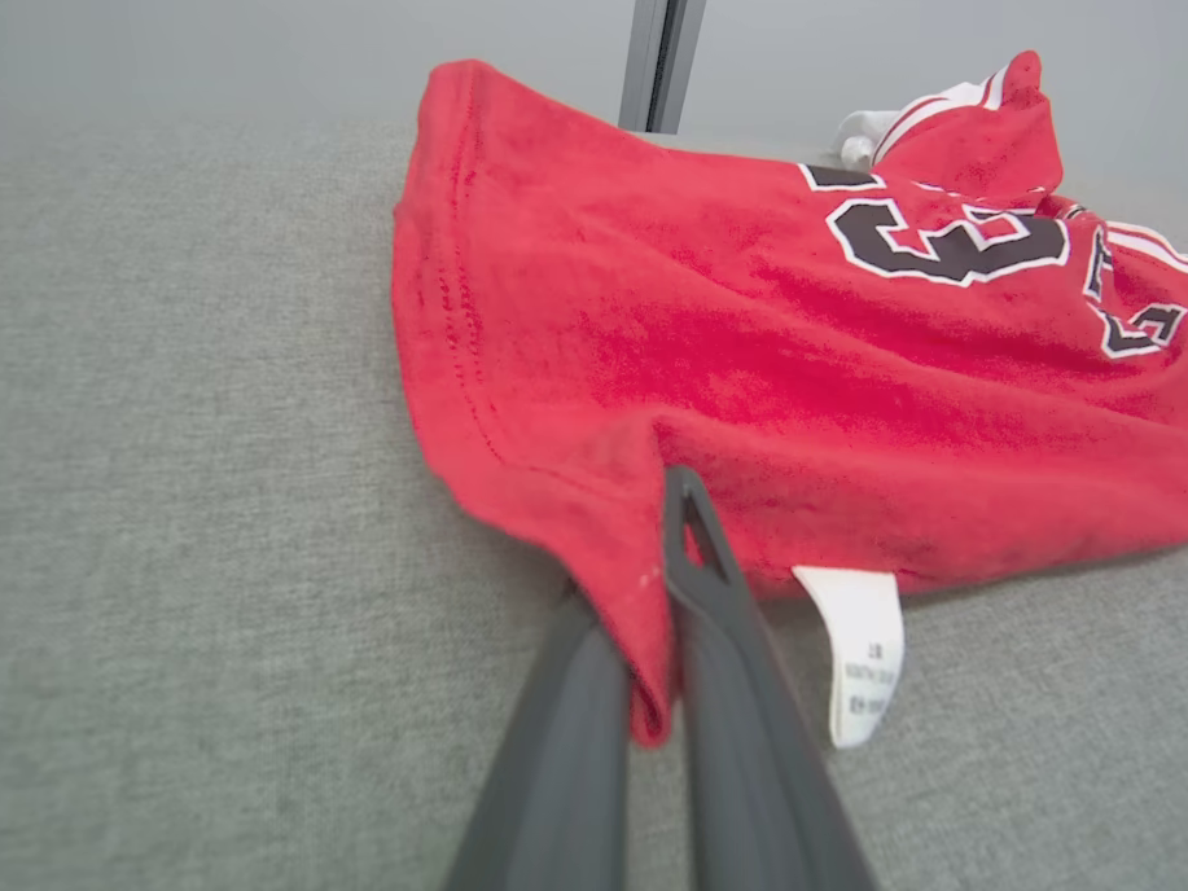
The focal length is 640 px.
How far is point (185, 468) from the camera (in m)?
0.13
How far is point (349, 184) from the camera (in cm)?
22.9
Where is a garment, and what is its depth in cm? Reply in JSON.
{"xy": [973, 393], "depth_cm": 16.8}
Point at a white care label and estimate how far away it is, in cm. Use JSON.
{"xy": [858, 600], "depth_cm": 12.5}
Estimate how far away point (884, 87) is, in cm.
66.4
